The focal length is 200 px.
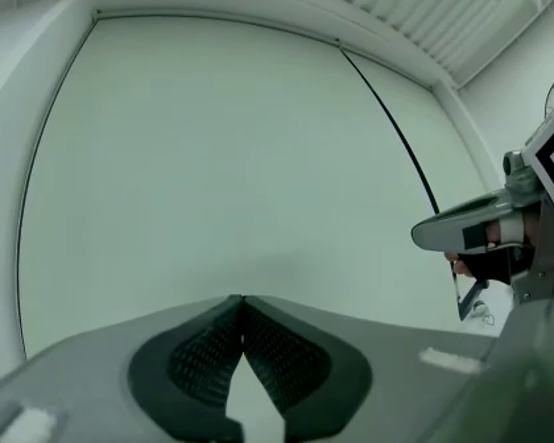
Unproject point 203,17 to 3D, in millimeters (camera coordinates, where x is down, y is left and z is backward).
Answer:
(-1217, 378, -778)

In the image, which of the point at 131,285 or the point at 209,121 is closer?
the point at 131,285

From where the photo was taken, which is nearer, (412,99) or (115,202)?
(115,202)

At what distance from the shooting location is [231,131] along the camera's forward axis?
603mm

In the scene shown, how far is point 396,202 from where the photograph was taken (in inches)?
33.05

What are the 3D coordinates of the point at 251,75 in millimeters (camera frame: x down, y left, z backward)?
(-634, 90, -731)

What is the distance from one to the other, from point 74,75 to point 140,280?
850 millimetres

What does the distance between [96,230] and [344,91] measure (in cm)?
128.1

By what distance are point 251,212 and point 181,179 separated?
0.22m

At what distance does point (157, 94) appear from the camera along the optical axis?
53.1 cm

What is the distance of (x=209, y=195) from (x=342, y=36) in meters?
1.75

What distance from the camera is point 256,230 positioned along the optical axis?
544 millimetres

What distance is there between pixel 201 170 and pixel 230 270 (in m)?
0.29

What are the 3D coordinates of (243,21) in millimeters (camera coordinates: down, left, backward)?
(-1253, 151, -888)

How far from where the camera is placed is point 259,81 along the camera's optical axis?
737mm

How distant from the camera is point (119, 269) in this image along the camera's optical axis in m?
0.38

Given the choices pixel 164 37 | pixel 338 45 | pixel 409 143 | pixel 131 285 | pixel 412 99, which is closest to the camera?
pixel 131 285

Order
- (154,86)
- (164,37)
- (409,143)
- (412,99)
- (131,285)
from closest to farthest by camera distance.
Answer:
(131,285), (154,86), (164,37), (409,143), (412,99)

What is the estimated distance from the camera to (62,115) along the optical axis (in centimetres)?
36.8

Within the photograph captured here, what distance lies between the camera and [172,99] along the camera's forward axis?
1.797 ft

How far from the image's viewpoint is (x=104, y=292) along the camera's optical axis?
0.35 meters

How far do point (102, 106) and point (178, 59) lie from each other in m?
0.39

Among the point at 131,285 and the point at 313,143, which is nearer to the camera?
the point at 131,285
